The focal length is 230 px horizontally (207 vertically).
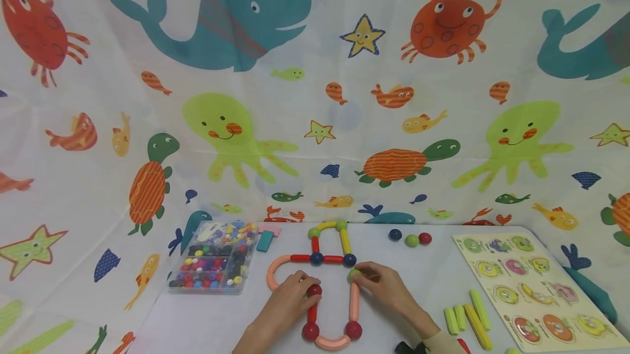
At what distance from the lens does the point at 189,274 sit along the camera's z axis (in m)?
0.549

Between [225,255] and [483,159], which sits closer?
[483,159]

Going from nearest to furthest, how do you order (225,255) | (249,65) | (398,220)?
(249,65) → (225,255) → (398,220)

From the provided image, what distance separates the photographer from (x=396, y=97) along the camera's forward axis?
1.399 ft

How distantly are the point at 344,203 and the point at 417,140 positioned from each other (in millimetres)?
265

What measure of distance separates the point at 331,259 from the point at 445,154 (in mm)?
392

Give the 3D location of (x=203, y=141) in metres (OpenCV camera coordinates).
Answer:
(-0.257, -0.087, 0.505)

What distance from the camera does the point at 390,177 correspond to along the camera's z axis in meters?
0.578

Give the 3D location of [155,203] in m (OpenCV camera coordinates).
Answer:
(-0.348, 0.061, 0.484)

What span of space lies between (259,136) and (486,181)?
572 mm

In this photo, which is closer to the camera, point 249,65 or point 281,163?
point 249,65

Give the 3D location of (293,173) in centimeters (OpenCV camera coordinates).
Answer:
(-6.6, -1.1, 57.2)

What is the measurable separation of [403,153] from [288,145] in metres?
0.263

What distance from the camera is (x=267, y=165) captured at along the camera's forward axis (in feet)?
1.798

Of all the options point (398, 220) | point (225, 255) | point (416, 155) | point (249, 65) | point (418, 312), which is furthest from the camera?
point (398, 220)

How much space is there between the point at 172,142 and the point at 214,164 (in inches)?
3.86

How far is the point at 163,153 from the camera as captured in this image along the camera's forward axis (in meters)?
0.506

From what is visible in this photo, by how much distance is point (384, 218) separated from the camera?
69.6 centimetres

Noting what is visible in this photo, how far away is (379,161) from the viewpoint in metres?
0.543

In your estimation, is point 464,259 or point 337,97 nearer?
point 337,97

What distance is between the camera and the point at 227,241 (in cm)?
62.8

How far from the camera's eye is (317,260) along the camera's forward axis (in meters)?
0.591

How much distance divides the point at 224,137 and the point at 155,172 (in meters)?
0.169
